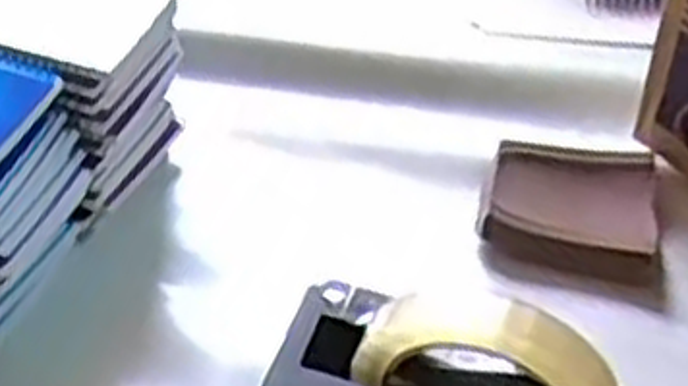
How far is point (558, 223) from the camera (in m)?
0.701
